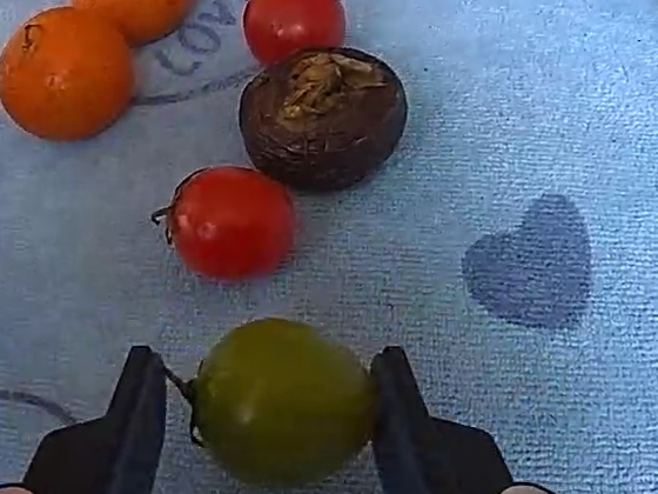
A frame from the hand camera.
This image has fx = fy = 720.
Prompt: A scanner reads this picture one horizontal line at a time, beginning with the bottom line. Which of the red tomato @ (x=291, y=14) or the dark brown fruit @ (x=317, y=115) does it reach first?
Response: The dark brown fruit

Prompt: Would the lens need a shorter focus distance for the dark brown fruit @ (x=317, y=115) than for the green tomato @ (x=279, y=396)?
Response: No

